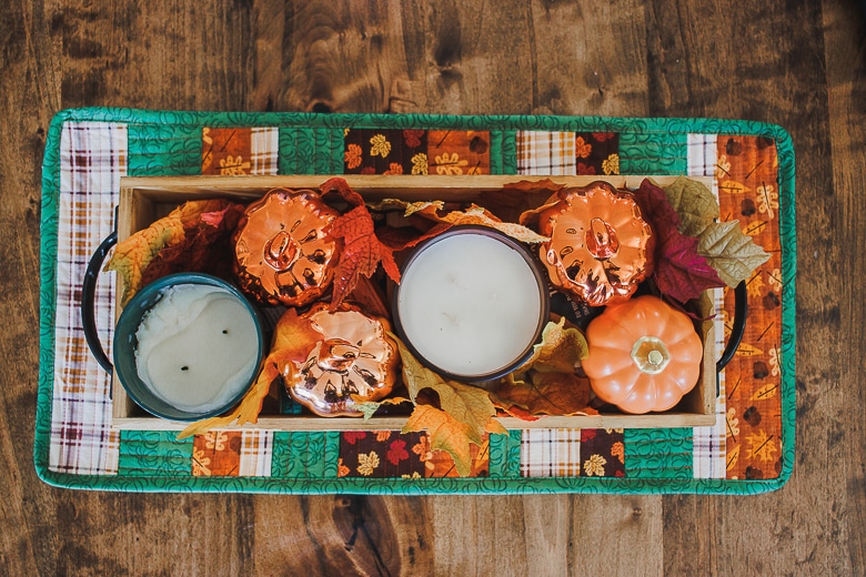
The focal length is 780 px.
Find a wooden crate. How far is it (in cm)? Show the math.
Position in the image: (374, 189)
Edge pixels: (121, 229), (712, 366)
Span in the image = √((712 - 121)² + (366 - 229)²) = 607 px
Physical span ≈ 40.2 cm
Distance from the camera = focal length × physical span / span in the image = 780 × 40.2 / 607 = 51.7 cm
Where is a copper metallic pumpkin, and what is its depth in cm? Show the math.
Position in the image: (596, 243)
Edge pixels: (567, 189), (625, 299)
Span in the image = √((625 - 567)² + (299 - 189)²) = 124 px
Physical span ≈ 7.7 cm
Distance from the camera = focal length × physical span / span in the image = 780 × 7.7 / 124 = 48.4 cm
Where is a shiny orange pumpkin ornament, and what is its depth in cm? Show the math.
Position in the image: (643, 355)
Edge pixels: (583, 360), (702, 354)
Span in the image = √((702 - 583)² + (360 - 354)²) = 119 px
Physical span ≈ 7.7 cm
Distance from the camera = focal length × physical span / span in the image = 780 × 7.7 / 119 = 50.5 cm
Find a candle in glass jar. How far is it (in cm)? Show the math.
Position in the image: (471, 303)
Edge pixels: (462, 378), (480, 229)
Span in the image = √((480 - 462)² + (378 - 229)²) = 150 px
Physical span ≈ 9.1 cm
Distance from the camera = focal length × physical span / span in the image = 780 × 9.1 / 150 = 47.3 cm
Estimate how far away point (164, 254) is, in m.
0.489
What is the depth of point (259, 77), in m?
0.687
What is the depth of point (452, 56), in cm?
69.4
